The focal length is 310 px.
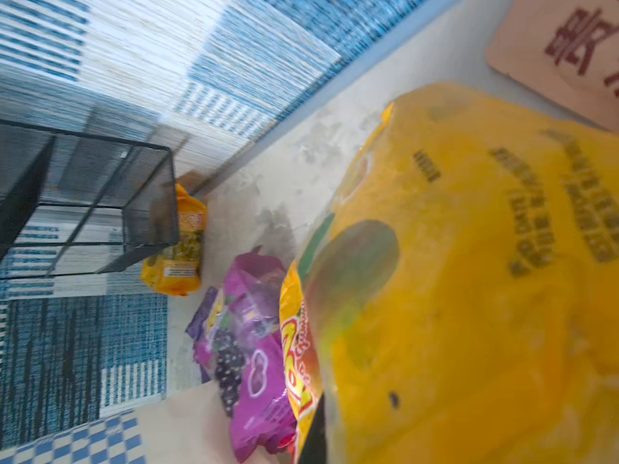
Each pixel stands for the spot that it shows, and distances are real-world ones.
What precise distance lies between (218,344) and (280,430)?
10.1 cm

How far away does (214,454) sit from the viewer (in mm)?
298

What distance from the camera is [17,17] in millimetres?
289

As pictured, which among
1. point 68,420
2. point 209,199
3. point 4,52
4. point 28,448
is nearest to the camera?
point 28,448

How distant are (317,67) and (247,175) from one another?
176 mm

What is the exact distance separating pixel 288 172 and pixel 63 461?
31.0 cm

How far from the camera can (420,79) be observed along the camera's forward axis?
0.767ft

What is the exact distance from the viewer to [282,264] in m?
0.368

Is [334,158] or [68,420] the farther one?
[68,420]

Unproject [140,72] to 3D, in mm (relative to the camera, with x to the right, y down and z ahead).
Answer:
(-173, -156, 351)

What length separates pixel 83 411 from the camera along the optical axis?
0.676 meters

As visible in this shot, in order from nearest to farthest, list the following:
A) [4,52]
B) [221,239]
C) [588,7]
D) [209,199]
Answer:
[588,7]
[4,52]
[221,239]
[209,199]

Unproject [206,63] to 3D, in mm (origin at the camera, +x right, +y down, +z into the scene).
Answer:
(-103, -162, 337)

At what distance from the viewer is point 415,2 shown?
0.853ft

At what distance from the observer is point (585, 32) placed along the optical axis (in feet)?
0.453

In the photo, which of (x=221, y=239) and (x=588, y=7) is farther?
(x=221, y=239)

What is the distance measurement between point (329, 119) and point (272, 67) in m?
0.086

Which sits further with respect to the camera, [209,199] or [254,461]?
[209,199]

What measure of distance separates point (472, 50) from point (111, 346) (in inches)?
32.14

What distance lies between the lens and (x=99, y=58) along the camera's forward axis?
33.3cm

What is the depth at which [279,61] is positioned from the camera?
33.0cm

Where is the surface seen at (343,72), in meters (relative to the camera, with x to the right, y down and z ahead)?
(0.036, -0.155, 0.325)

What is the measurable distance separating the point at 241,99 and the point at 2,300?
0.602 meters
